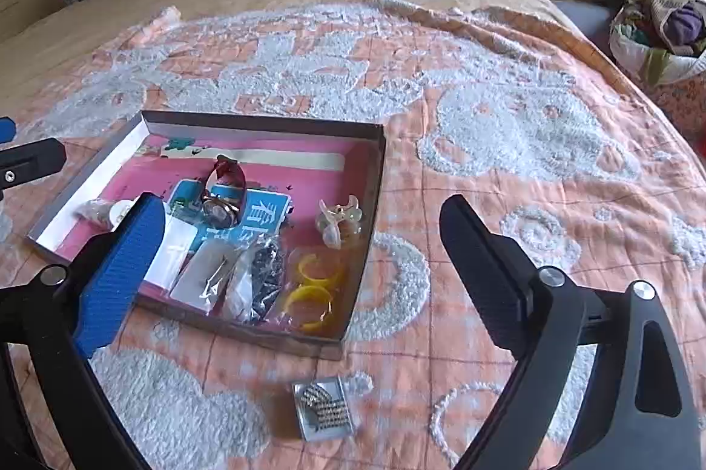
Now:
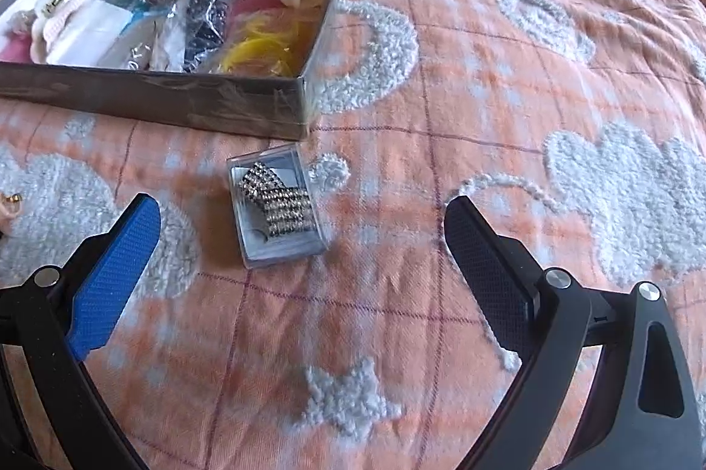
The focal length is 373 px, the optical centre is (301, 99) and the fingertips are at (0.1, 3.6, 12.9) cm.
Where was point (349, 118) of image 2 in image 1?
[375, 345]
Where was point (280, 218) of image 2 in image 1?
[327, 419]
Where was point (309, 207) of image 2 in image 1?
[345, 411]
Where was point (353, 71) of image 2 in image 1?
[379, 306]
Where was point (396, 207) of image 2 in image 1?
[402, 407]
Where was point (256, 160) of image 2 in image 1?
[311, 381]
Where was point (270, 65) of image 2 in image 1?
[320, 314]
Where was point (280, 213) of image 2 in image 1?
[327, 416]
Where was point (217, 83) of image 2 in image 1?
[282, 337]
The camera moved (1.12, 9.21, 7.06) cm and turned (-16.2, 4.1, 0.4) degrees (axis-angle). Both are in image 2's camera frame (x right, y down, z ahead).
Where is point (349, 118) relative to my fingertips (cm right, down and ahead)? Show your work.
Match in image 1: (375, 345)
Lens distortion: too large to triangulate
Estimated depth ~ 17.8 cm
Right of the camera = (x - centre x) * depth / focal length = (349 - 301) * 17.8 / 373 = 2.3 cm
Down from the camera = (y - centre y) * depth / focal length = (118 - 99) * 17.8 / 373 = 0.9 cm
From the fingertips = (right, down, depth) - fingertips = (2.3, 0.9, 17.8) - (0.1, 3.6, 12.9) = (2.2, -2.7, 4.9) cm
Between the fingers? no
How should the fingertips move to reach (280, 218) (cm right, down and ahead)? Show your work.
Match in image 1: (327, 419)
Lens distortion: too large to triangulate
Estimated depth ~ 13.4 cm
Right of the camera = (x - centre x) * depth / focal length = (280 - 301) * 13.4 / 373 = -0.8 cm
Down from the camera = (y - centre y) * depth / focal length = (218 - 99) * 13.4 / 373 = 4.3 cm
From the fingertips = (right, down, depth) - fingertips = (-0.8, 4.3, 13.4) - (0.1, 3.6, 12.9) = (-0.9, 0.7, 0.5) cm
Between the fingers? yes
